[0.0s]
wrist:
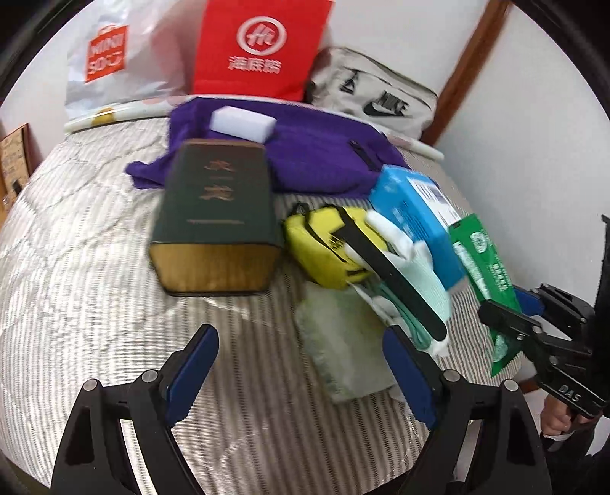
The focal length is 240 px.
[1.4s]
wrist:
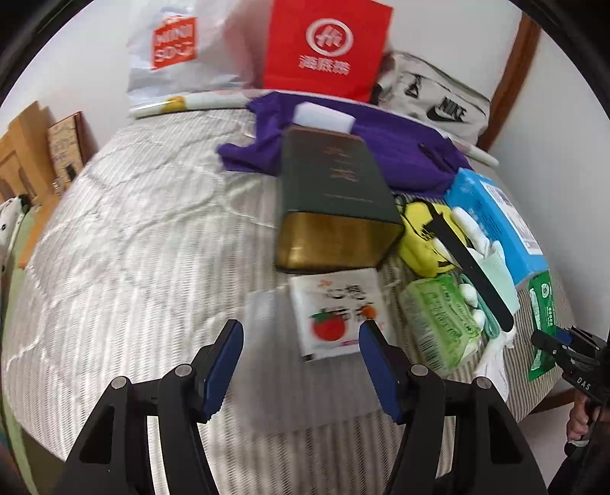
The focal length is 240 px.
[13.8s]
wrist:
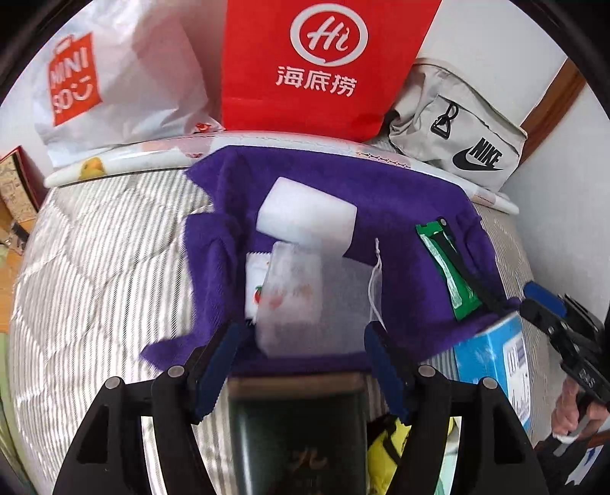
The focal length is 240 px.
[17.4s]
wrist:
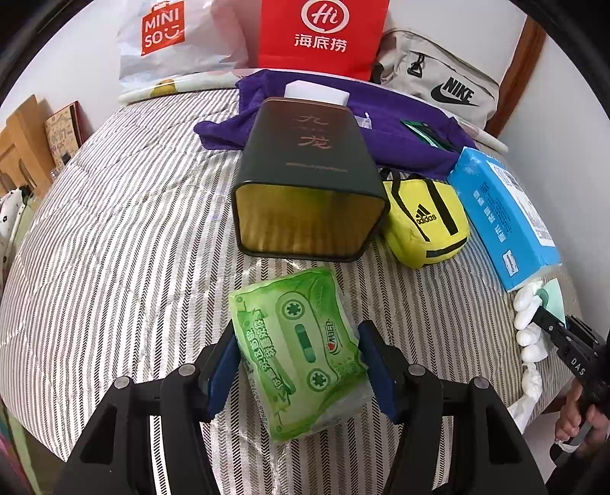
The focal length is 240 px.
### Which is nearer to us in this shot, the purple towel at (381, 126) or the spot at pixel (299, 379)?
The spot at pixel (299, 379).

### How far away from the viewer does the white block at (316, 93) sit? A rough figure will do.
About 0.25 m.

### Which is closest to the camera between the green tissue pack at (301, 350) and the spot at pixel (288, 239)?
The green tissue pack at (301, 350).

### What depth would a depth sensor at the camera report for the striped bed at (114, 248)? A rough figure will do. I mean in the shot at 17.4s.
About 0.14 m.

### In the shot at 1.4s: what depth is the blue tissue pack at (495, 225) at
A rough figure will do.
About 0.19 m.

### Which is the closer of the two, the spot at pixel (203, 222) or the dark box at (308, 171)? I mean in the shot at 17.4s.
The dark box at (308, 171).

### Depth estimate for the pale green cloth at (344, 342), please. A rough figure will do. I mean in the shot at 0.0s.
About 0.14 m.

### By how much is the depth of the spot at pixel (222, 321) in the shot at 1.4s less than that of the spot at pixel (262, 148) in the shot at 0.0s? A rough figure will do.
0.04 m.

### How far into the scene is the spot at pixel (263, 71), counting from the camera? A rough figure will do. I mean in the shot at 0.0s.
About 0.33 m.

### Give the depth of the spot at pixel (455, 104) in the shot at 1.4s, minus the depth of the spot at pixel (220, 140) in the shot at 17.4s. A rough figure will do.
0.16 m.

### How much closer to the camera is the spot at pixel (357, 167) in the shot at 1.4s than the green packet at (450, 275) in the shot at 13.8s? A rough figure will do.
0.08 m.

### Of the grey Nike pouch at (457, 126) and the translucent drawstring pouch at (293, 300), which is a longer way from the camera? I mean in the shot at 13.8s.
The grey Nike pouch.

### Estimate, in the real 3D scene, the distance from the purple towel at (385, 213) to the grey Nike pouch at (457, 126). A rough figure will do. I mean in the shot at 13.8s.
About 0.21 m.

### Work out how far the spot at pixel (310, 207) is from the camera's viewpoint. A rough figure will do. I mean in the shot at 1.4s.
About 0.12 m.

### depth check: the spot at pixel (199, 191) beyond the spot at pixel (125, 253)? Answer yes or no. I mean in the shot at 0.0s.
No.

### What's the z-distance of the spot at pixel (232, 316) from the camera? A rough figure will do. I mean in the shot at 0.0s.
About 0.16 m.

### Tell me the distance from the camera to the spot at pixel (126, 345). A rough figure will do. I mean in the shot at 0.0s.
About 0.12 m.

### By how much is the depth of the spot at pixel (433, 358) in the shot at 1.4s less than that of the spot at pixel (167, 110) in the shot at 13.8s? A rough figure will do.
0.05 m.

